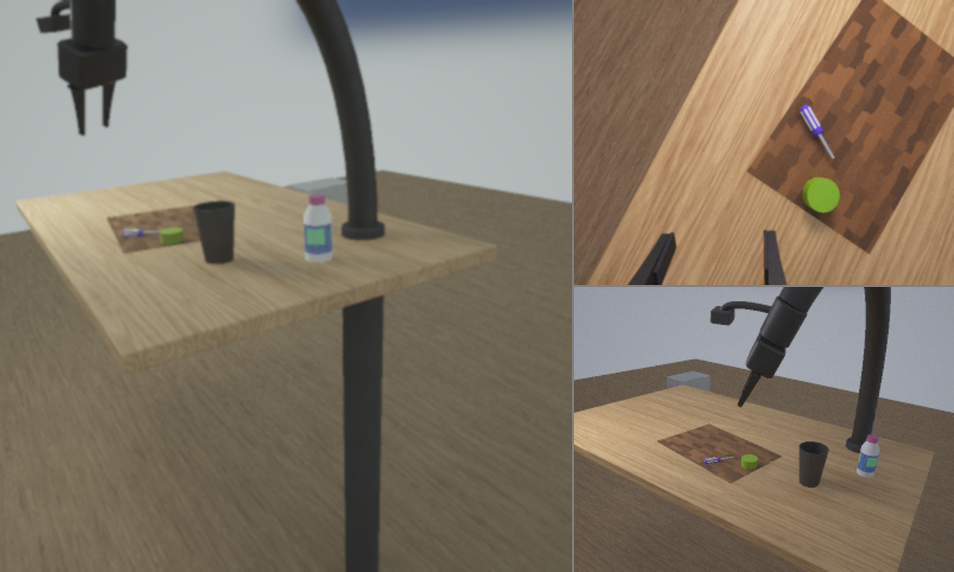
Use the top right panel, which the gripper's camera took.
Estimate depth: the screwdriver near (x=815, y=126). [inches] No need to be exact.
16 inches from the camera.

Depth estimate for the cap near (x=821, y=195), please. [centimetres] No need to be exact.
The camera is 39 centimetres from the cap near (x=821, y=195).

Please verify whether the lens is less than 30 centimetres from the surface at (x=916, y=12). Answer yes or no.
no

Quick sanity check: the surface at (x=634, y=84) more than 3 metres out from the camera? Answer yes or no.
no

